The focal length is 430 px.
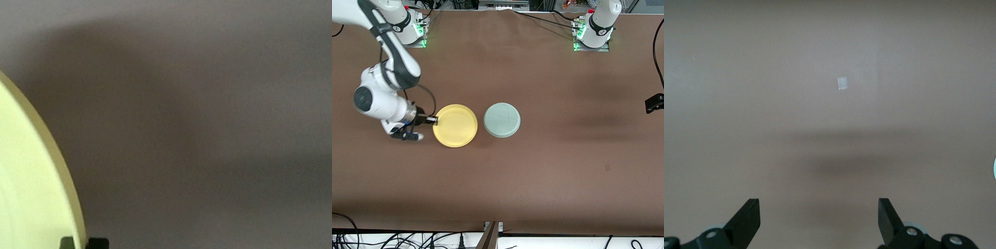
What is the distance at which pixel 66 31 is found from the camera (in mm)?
272

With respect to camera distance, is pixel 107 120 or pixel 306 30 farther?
pixel 107 120

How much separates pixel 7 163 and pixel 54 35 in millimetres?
133

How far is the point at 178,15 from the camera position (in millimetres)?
258

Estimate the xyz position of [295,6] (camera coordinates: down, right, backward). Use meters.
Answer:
(-0.066, 0.072, -0.246)

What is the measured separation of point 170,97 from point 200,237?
0.327ft

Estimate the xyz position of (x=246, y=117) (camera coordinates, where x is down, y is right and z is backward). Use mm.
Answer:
(-5, 48, -270)

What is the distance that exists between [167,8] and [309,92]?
96 mm

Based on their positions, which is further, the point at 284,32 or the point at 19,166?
the point at 284,32

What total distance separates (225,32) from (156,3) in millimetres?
45

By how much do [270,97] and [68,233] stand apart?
154mm

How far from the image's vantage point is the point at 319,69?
25.5 centimetres

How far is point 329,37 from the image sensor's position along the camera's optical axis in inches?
9.79

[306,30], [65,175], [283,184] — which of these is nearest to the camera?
[65,175]

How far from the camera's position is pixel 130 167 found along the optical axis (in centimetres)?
29.4

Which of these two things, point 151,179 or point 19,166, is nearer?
point 19,166

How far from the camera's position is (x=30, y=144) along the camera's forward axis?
15.9cm

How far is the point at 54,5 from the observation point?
268 millimetres

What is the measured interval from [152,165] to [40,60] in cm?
10.3

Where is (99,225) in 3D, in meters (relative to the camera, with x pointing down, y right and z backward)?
(0.073, -0.049, -0.312)

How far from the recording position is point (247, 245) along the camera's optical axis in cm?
29.6

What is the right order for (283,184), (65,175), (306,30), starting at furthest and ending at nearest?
(283,184)
(306,30)
(65,175)

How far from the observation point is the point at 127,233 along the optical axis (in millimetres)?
310
